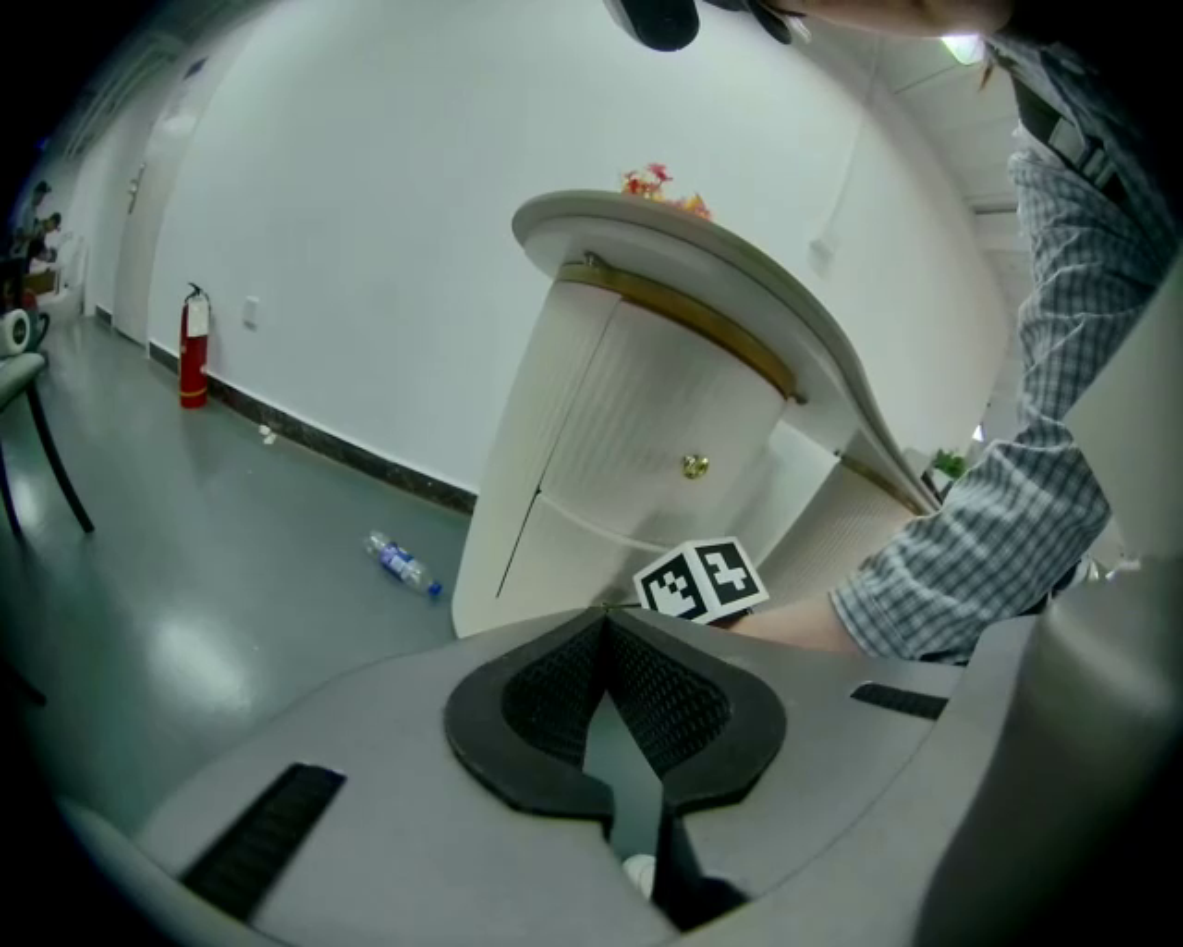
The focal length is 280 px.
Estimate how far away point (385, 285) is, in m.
0.570
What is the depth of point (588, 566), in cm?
32.1
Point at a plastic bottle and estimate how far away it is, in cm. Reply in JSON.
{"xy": [396, 561], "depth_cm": 57.1}
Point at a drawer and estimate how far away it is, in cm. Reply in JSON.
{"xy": [662, 396], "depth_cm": 24.9}
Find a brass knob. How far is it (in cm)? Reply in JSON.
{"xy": [695, 465], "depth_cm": 26.9}
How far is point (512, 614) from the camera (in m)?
0.391
